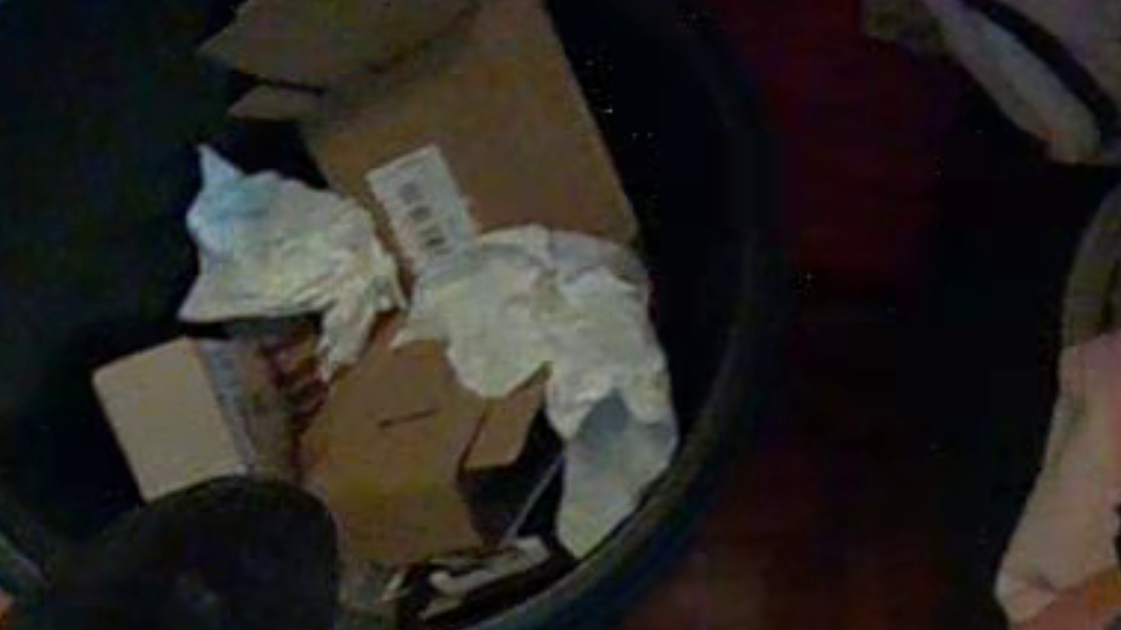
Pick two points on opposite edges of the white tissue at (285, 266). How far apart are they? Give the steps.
Actual size ≈ 9.1 cm
Endpoints: (187, 227), (390, 309)
Size in the image = √((390 − 187)² + (309 − 227)²) = 219 px
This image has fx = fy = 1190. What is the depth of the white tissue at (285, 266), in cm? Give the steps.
Depth = focal length × actual size ÷ size in the image = 1190 × 9.1 ÷ 219 = 49.4 cm
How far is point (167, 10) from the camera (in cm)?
45.4
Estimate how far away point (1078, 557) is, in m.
0.29
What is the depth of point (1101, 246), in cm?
37.6
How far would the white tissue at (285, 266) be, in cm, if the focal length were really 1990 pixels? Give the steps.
Depth = focal length × actual size ÷ size in the image = 1990 × 9.1 ÷ 219 = 82.7 cm
